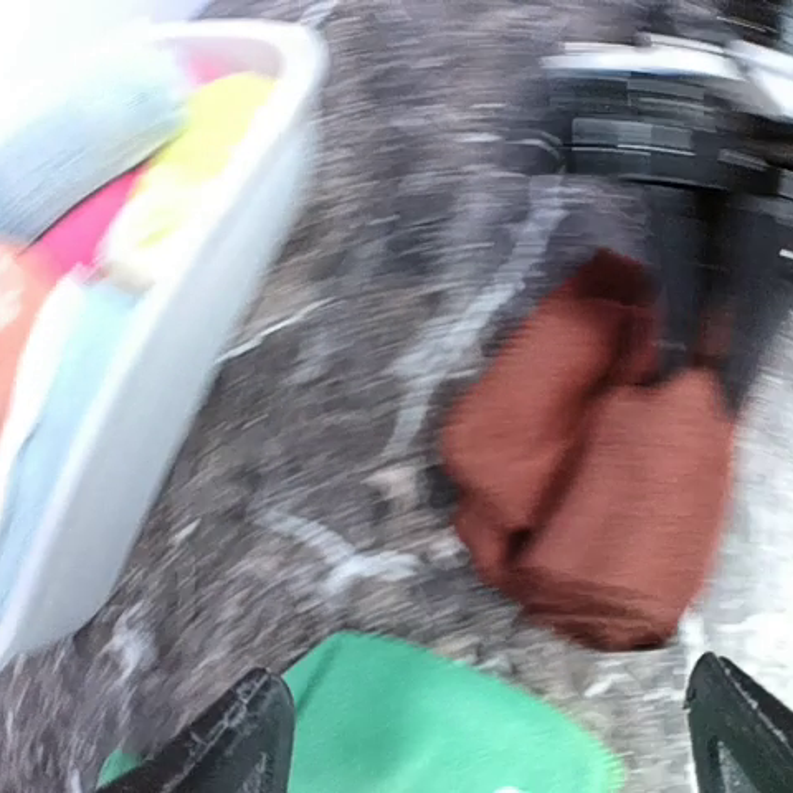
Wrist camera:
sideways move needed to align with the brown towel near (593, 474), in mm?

right: 35 mm

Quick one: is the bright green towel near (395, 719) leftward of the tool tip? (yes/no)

yes

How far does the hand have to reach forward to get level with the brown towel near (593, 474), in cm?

9.5 cm

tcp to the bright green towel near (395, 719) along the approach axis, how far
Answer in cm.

5.9 cm

